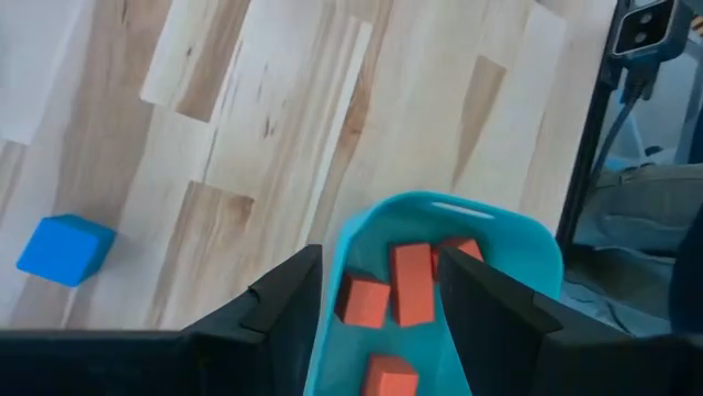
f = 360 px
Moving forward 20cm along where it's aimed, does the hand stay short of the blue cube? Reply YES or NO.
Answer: NO
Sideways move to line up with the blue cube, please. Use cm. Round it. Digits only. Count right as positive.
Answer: -16
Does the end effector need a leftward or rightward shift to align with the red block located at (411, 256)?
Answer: right
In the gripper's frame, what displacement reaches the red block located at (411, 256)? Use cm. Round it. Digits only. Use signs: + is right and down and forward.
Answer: (3, 7, 14)
